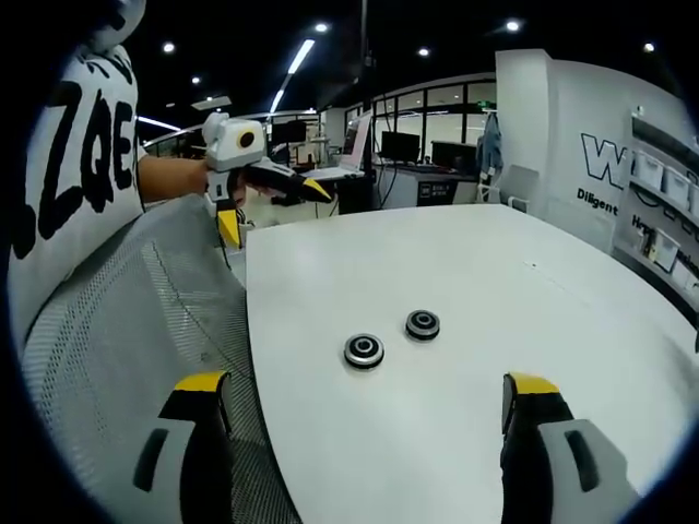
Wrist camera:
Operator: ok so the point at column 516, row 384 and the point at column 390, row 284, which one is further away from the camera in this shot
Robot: the point at column 390, row 284
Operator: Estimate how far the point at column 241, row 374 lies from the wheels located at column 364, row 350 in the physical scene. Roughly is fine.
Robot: 14cm
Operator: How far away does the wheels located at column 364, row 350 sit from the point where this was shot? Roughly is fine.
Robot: 23cm
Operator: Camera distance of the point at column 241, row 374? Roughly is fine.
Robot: 22cm
